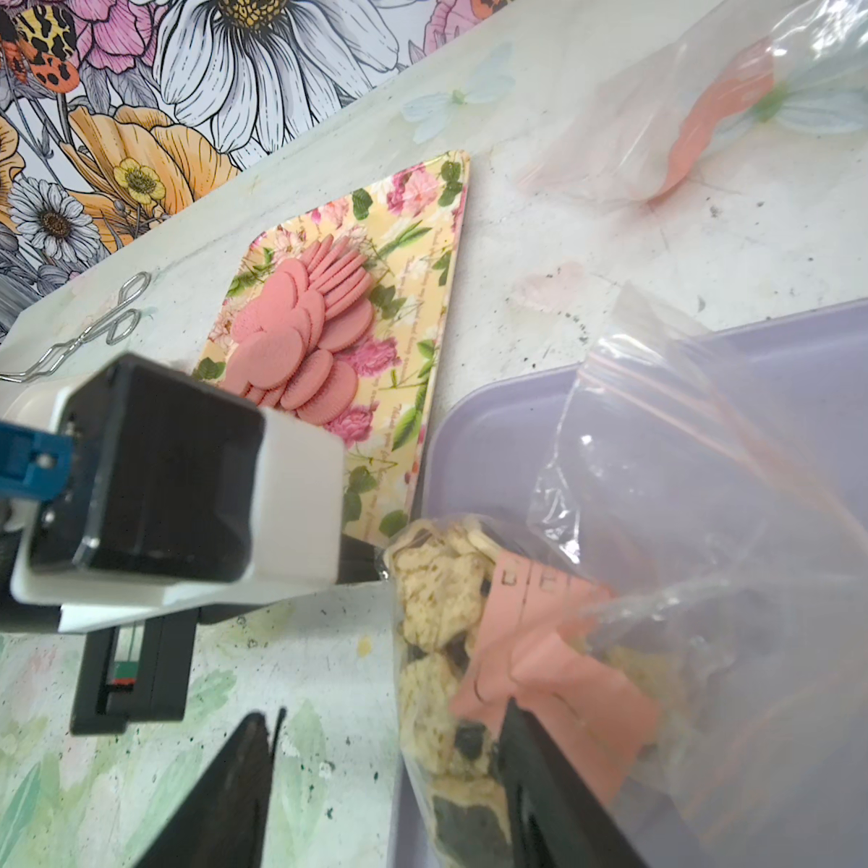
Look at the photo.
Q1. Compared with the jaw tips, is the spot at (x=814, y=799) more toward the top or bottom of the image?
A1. bottom

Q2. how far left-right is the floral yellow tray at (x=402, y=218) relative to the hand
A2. right: 0.8 cm

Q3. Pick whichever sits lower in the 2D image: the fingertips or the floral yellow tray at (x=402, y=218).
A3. the fingertips

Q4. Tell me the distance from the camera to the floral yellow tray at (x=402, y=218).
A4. about 36.0 cm

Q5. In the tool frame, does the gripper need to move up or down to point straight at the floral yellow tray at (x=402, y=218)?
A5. up

